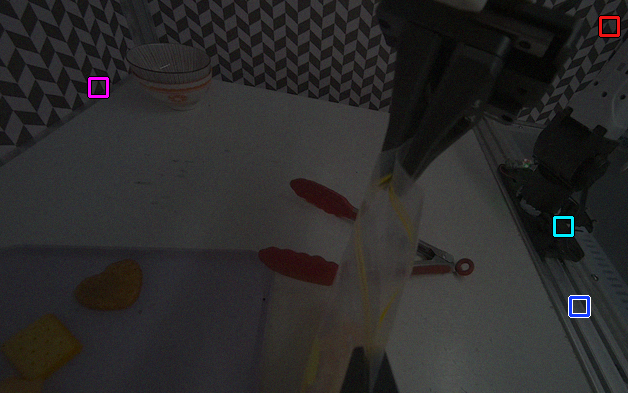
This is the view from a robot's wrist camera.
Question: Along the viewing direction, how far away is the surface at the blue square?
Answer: 31 cm.

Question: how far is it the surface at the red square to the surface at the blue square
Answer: 54 cm.

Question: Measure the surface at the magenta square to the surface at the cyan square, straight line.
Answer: 79 cm.

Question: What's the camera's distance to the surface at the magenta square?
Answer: 55 cm.

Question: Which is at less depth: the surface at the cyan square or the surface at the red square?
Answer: The surface at the cyan square.

